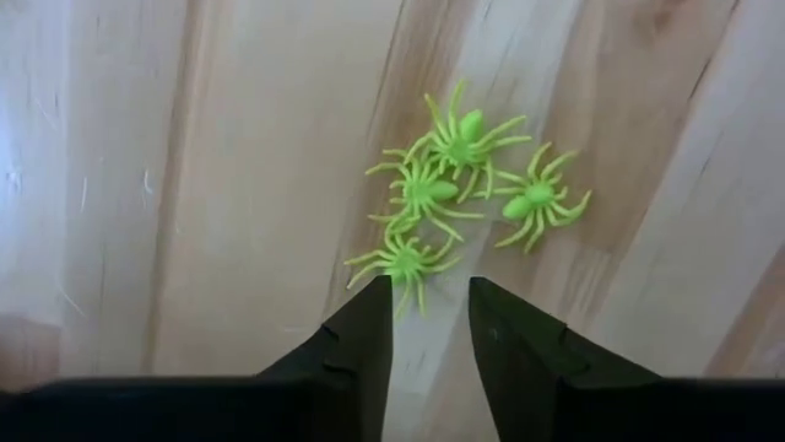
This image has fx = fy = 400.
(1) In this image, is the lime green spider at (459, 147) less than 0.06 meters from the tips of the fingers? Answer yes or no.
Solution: yes
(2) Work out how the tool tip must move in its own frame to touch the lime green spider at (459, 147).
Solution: right: 0.008 meters; up: 0.037 meters; forward: 0.017 meters
